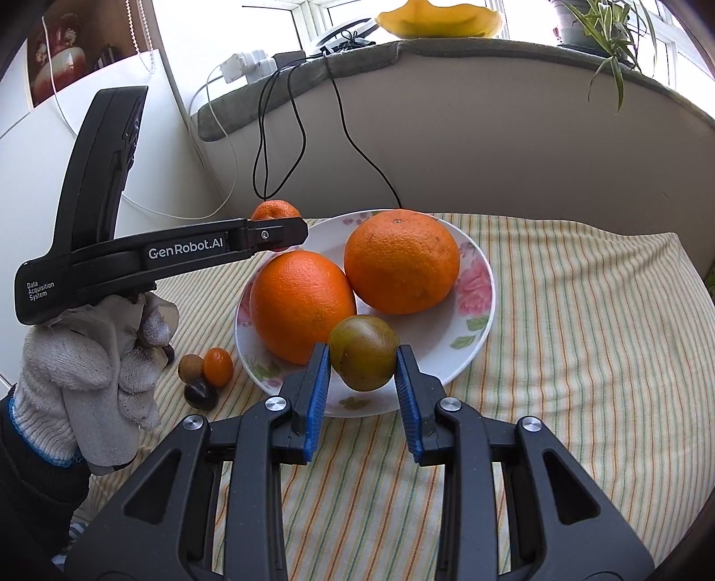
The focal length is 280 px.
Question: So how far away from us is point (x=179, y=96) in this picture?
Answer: 38.7 cm.

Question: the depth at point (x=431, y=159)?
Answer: 36.5 cm.

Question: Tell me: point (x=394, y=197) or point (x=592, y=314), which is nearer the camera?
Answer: Point (x=592, y=314).

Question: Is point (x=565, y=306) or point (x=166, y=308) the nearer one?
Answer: Point (x=166, y=308).

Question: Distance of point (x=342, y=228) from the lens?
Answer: 24.3 cm.

